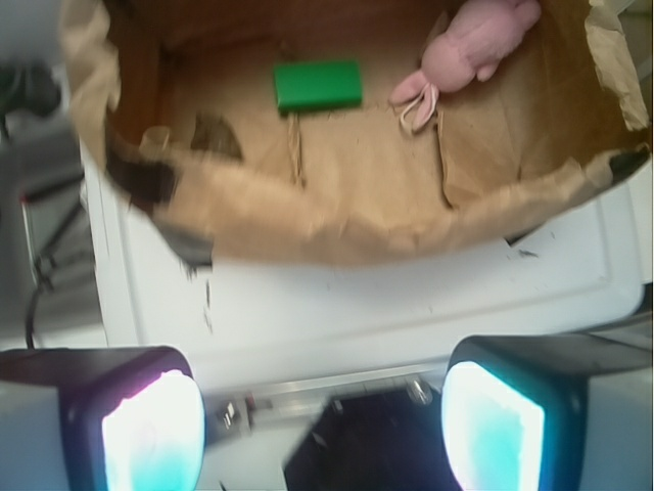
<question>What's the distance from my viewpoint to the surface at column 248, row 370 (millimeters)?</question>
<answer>The depth is 246 mm.</answer>
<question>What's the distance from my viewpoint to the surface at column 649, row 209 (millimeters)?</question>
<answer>That's 234 mm.</answer>
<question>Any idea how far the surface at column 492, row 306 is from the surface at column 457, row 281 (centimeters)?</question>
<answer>That's roughly 3.0 cm.</answer>
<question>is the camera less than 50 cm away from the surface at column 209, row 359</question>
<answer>Yes.</answer>
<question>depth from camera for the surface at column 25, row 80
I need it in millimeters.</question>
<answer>I'd estimate 283 mm.</answer>
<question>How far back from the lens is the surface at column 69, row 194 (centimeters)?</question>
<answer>Around 27.1 cm.</answer>
